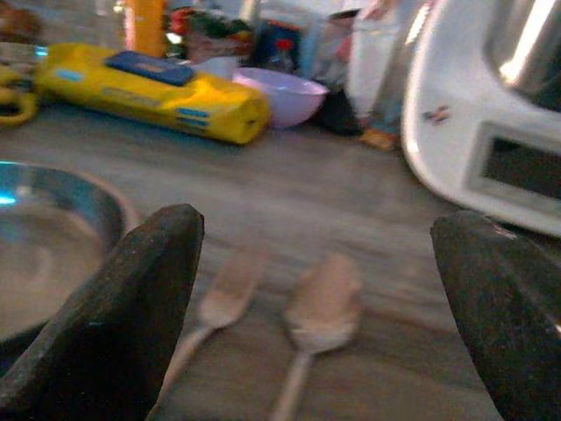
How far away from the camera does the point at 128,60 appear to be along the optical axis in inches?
15.65

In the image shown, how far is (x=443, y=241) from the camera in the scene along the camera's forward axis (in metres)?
0.098

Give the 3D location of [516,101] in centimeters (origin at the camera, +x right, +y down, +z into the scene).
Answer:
(24.8, -10.9, 37.1)

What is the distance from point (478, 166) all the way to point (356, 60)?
268 millimetres

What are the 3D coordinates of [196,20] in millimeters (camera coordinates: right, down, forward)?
(-122, -269, 516)

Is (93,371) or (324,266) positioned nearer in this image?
(93,371)

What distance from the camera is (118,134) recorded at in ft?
1.190

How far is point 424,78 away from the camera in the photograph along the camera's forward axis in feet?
1.281

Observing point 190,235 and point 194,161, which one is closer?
point 190,235

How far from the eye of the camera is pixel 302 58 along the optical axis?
0.580 m

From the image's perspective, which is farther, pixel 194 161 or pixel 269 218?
pixel 194 161

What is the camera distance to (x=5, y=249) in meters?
0.177

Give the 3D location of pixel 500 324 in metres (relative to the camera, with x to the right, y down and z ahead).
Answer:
(0.044, 0.024, 0.071)

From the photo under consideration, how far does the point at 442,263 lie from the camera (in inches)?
3.86

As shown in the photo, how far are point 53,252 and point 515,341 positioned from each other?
197mm

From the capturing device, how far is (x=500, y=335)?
7.0 centimetres

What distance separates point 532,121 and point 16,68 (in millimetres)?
534

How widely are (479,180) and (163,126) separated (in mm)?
338

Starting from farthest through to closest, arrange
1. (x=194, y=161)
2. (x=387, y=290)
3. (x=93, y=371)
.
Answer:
1. (x=194, y=161)
2. (x=387, y=290)
3. (x=93, y=371)

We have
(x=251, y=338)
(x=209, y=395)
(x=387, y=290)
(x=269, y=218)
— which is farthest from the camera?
(x=269, y=218)

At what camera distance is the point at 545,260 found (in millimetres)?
70

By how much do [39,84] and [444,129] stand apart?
0.427 meters

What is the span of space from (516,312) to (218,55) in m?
0.548
